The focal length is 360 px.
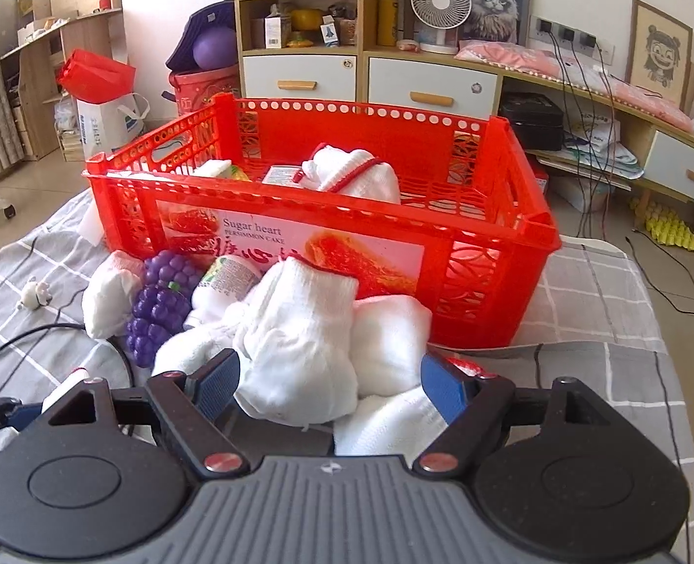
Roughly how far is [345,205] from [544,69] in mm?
979

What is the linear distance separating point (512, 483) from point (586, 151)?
1.139 metres

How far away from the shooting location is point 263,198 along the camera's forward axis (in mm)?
239

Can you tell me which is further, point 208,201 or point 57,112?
point 57,112

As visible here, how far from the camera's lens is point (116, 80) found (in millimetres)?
1059

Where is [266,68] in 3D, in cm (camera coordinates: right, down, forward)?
(-24.0, -65.0, 96.1)

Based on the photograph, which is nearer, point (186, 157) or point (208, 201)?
point (208, 201)

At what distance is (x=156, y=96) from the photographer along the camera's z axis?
1.374 meters

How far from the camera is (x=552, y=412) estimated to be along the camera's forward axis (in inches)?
2.74

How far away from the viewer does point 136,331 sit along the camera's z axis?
0.757ft

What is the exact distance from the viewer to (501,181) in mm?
357

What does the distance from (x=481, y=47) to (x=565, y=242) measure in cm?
78.6

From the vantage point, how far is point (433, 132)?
40.4cm

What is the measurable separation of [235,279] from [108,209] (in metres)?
0.156

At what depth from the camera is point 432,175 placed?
0.436 meters

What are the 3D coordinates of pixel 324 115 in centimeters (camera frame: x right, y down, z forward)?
(-2.7, -20.8, 42.5)

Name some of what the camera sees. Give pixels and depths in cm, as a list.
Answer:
- red basket (479, 223): 21.0 cm

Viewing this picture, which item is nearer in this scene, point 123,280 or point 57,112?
point 123,280
